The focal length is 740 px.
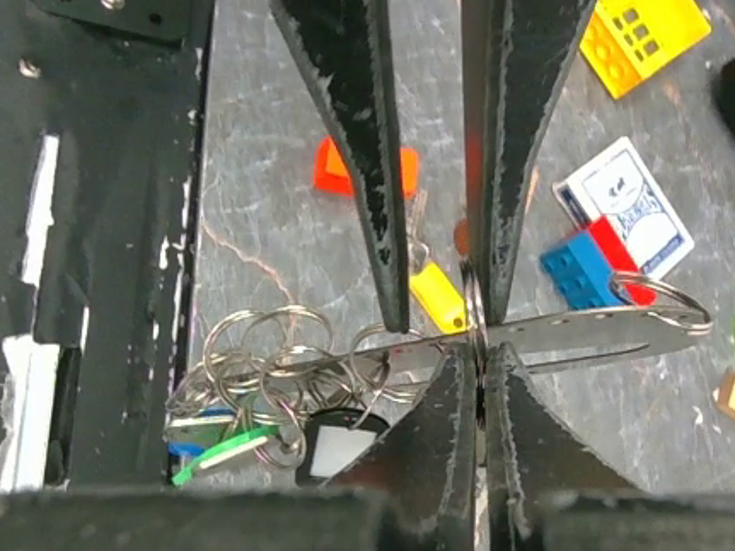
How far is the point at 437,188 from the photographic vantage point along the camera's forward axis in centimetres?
43.9

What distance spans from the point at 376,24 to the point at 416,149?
1.098ft

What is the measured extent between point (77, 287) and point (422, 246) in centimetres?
17.6

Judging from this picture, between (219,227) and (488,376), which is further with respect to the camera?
(219,227)

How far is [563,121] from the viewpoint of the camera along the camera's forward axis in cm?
48.6

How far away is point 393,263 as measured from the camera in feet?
0.450

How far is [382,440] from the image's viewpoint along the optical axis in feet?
0.314

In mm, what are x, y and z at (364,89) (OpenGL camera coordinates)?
(0, 29, -116)

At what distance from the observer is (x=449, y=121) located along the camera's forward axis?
0.455 meters

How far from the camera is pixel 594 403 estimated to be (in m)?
0.446

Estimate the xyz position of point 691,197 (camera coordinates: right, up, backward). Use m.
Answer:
(0.240, 0.058, -0.515)

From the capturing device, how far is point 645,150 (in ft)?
1.668

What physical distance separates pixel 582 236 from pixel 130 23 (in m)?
0.268

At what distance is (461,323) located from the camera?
1.383 ft

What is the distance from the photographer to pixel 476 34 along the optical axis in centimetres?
13.1

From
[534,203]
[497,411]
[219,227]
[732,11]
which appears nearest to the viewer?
[497,411]

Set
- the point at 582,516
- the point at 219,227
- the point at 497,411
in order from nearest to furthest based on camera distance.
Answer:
the point at 582,516 → the point at 497,411 → the point at 219,227

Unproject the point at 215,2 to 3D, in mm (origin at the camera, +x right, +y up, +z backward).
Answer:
(-80, 147, -416)

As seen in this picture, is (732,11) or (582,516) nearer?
(582,516)

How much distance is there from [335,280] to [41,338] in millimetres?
138

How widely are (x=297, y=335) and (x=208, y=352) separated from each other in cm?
4.5

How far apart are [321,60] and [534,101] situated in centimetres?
3.4
